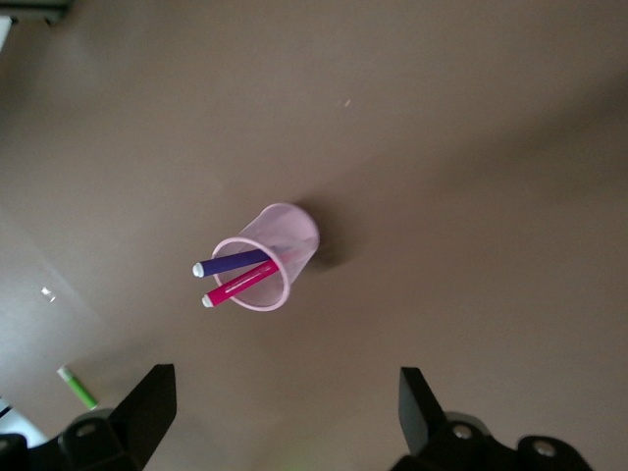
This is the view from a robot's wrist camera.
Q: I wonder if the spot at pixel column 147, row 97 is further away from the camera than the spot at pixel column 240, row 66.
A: Yep.
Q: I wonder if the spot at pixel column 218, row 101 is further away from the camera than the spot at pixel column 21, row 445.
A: Yep.
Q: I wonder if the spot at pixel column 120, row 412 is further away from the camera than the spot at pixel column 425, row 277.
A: Nope.
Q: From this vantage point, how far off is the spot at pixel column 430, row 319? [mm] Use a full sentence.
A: The range from the camera to the spot at pixel column 430, row 319 is 447 mm.
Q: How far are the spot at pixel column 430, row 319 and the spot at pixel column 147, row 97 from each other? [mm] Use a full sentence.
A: The distance of the spot at pixel column 430, row 319 from the spot at pixel column 147, row 97 is about 426 mm.
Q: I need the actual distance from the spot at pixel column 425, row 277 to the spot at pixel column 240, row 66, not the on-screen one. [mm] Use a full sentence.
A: A string stretched from the spot at pixel column 425, row 277 to the spot at pixel column 240, row 66 would measure 300 mm.
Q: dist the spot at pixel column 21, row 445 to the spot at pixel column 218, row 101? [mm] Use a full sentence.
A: The actual distance between the spot at pixel column 21, row 445 and the spot at pixel column 218, row 101 is close to 378 mm.
